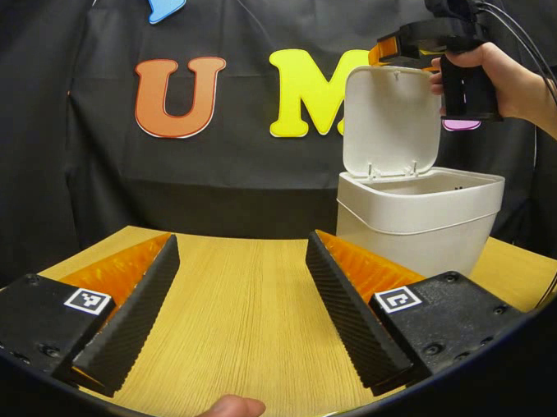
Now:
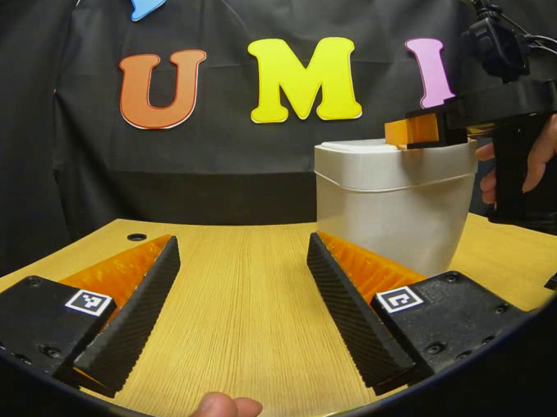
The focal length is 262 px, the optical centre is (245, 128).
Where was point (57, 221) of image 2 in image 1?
[67, 226]
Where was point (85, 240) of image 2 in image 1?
[95, 252]
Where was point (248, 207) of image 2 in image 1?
[262, 221]
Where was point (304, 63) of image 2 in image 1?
[327, 76]
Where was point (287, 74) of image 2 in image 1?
[309, 87]
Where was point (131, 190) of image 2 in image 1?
[145, 200]
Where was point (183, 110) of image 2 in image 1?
[200, 120]
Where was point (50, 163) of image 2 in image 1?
[61, 168]
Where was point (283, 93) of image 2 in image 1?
[303, 106]
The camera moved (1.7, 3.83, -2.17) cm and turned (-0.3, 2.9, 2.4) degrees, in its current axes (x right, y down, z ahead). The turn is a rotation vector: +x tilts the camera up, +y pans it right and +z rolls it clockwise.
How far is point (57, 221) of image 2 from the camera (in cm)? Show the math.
Match in image 1: (67, 226)
Lens distortion: too large to triangulate
Depth by eye ~ 65.2 cm
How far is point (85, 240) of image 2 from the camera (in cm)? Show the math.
Match in image 1: (95, 252)
Lens distortion: too large to triangulate
Depth by eye ~ 46.7 cm
